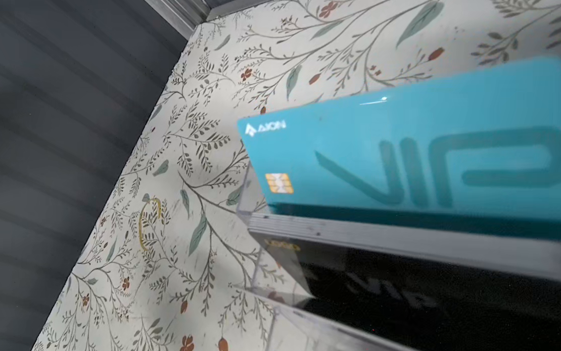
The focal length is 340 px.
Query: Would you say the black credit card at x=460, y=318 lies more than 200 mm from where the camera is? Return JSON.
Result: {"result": false}
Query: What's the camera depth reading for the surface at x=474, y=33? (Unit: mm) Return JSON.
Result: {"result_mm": 237}
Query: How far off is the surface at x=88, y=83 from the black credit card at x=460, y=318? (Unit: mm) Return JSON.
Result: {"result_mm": 519}
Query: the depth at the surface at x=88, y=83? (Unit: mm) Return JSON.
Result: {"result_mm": 467}
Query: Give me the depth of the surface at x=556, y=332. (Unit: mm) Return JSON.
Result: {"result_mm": 95}
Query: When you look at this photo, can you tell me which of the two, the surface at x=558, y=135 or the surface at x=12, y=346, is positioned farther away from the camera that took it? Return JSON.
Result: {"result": "surface at x=12, y=346"}
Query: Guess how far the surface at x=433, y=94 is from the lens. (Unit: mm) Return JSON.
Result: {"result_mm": 93}
